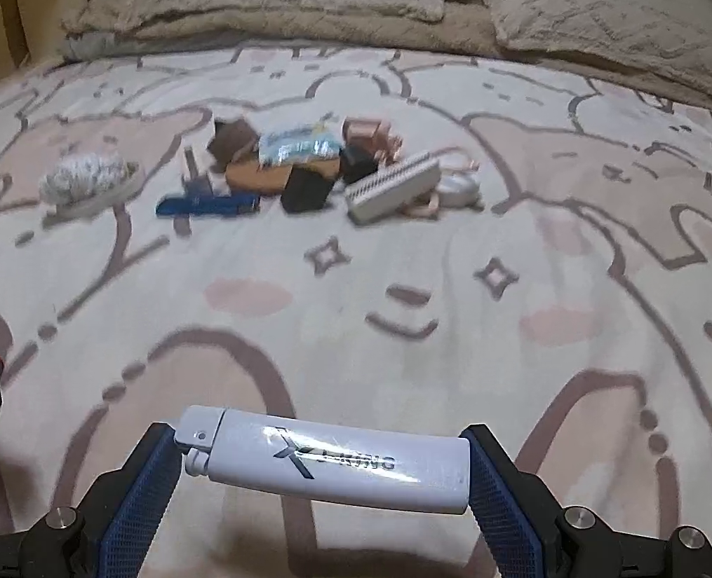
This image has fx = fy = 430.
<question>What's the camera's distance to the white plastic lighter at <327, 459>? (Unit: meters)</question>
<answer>Approx. 0.103 meters.</answer>
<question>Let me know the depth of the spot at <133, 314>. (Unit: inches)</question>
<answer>Approx. 8.5 inches.</answer>
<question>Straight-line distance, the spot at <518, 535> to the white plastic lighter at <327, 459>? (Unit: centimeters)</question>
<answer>Approx. 5.1 centimeters.</answer>
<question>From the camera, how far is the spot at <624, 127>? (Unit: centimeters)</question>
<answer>Approx. 47.0 centimeters.</answer>
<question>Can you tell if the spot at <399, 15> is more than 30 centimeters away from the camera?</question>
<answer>Yes.</answer>
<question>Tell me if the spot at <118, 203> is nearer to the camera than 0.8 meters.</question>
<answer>Yes.</answer>
